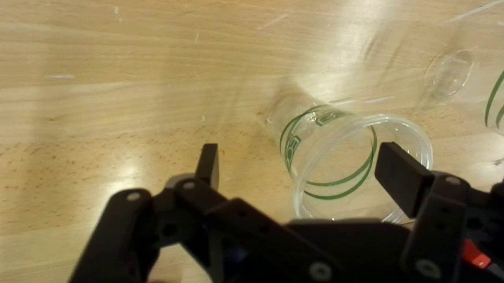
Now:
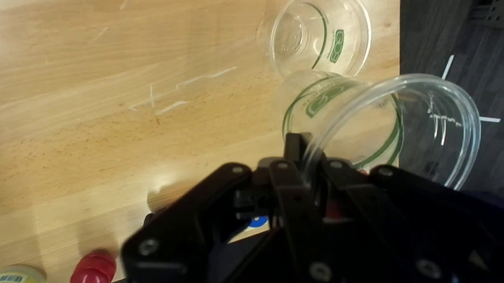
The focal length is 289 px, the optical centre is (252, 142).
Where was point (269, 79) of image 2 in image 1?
[419, 117]
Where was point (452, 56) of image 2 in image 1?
hidden
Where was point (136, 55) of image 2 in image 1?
[303, 57]
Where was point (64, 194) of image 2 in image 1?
hidden
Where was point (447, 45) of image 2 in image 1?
hidden
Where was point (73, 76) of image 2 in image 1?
[222, 64]
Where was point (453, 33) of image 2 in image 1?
hidden
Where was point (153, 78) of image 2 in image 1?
[309, 88]
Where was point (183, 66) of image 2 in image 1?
[345, 83]
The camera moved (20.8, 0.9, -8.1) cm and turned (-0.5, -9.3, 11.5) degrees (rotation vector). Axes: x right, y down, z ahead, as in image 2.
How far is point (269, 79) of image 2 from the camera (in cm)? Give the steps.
In image 1: (419, 117)
Lens distortion: small
Without the rotation = (419, 117) rotated by (0.5, 9.3, -11.5) degrees = (479, 70)
Disparity in x = 479 - 269 = 210 px
Pixels from centre = 479 - 252 = 227 px
Depth = (focal length * move right - pixels from centre * move ahead) / disparity = (289 * 20.8 - 227 * (-8.1)) / 210 = (6011.2 - (-1838.7)) / 210 = 7849.9 / 210 = 37.4 cm
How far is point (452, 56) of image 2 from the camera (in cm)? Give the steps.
In image 1: hidden, so can't triangulate
Estimated depth: about 129.8 cm
